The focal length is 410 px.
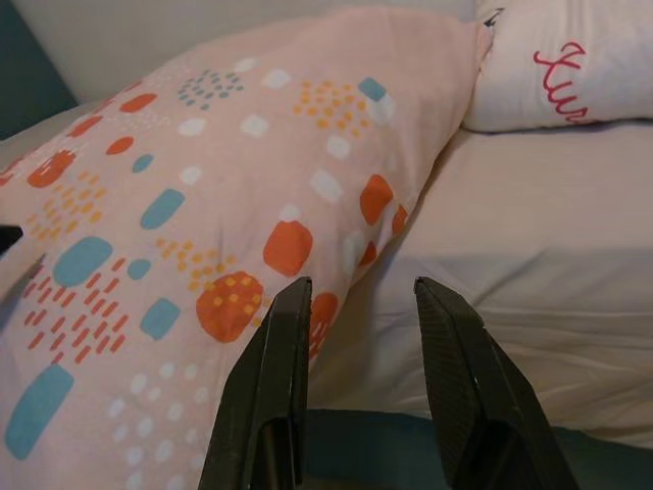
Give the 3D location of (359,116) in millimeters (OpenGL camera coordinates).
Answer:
(24, 90, -306)

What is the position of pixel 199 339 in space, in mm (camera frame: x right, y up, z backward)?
(-66, -52, -212)

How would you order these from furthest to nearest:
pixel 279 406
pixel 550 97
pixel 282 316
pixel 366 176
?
pixel 550 97 > pixel 366 176 > pixel 282 316 > pixel 279 406

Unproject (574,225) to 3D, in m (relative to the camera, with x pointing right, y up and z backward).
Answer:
(0.182, 0.010, -0.302)

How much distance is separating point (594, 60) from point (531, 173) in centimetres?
12.7

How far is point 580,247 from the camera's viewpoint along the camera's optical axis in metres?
0.288

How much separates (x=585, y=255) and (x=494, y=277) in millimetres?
61

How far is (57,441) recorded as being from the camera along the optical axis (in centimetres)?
19.1

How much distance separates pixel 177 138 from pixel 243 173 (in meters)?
0.064

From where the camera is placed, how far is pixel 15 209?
0.915 ft

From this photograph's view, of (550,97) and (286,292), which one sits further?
(550,97)

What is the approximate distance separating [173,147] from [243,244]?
0.096m

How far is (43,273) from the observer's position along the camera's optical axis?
233 mm

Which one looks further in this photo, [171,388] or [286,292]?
[171,388]

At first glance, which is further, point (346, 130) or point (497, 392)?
point (346, 130)

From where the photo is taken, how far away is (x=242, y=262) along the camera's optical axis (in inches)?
9.11

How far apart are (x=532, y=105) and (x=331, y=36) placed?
220 millimetres

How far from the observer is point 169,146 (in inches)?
11.02

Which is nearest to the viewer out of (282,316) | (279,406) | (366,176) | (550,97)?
(279,406)

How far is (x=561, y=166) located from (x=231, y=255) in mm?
311

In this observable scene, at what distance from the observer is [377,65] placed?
0.350 meters

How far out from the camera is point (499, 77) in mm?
434

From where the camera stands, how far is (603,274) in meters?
0.283
